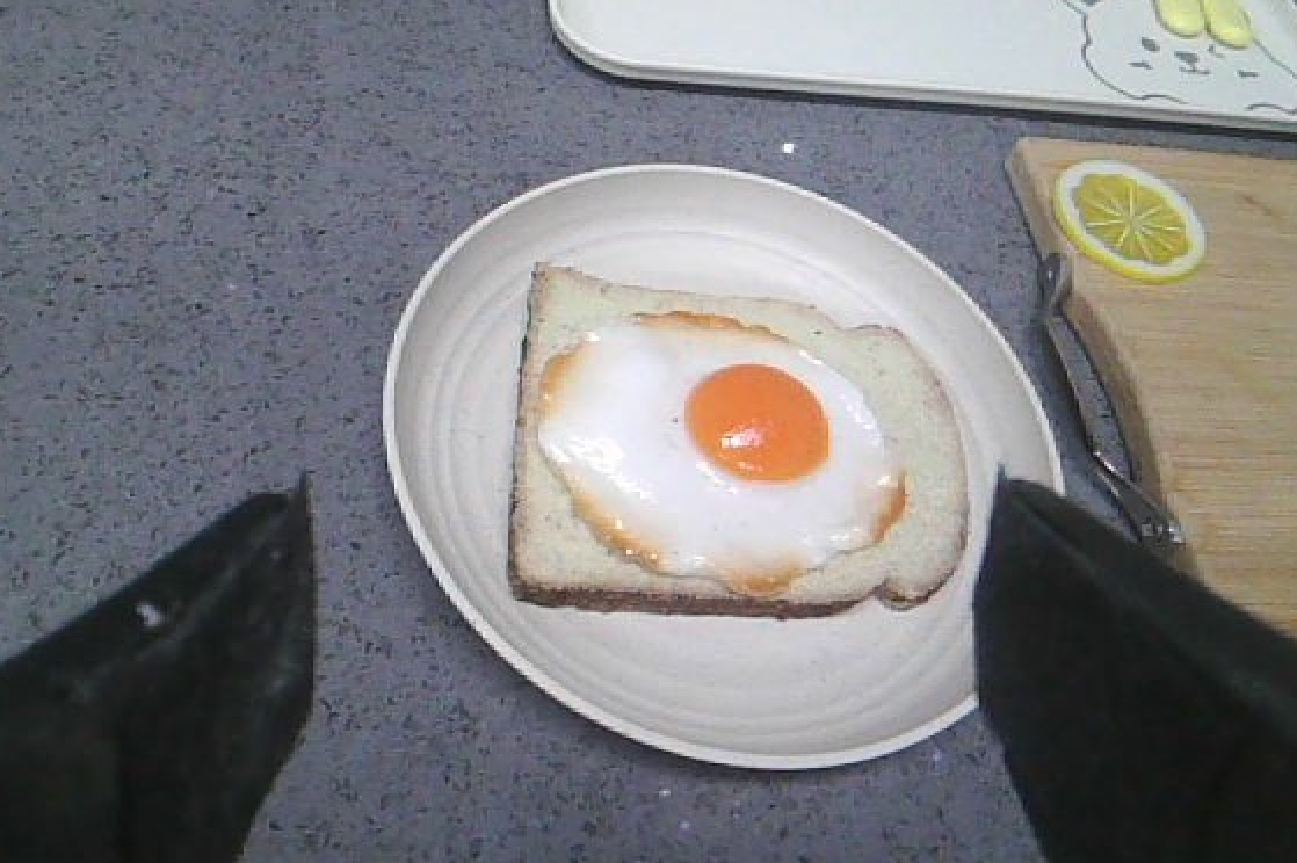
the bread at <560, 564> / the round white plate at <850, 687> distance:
8.4 centimeters.
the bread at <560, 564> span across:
13.3 centimeters.
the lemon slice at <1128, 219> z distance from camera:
42.6 centimeters.
